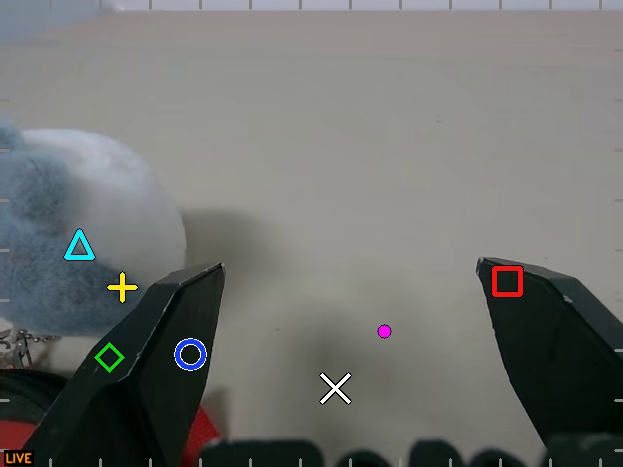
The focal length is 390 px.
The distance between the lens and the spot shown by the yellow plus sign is 122mm.
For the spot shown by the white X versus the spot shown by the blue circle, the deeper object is the spot shown by the white X.
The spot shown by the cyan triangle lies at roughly 110mm from the camera.
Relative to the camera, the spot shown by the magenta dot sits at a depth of 137mm.
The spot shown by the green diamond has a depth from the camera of 60mm.
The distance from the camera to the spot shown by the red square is 88mm.
